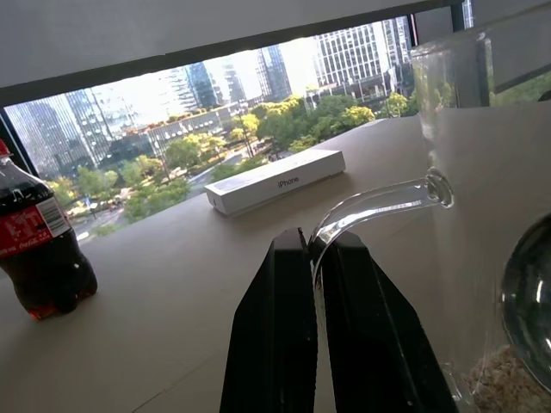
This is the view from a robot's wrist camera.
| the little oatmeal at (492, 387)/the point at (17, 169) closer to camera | the little oatmeal at (492, 387) |
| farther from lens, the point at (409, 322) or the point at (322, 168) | the point at (322, 168) |
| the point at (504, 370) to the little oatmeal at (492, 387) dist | 7 mm |
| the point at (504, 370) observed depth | 111 mm |
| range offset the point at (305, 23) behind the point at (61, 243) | 462 mm |
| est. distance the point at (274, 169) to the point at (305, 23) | 456 mm |
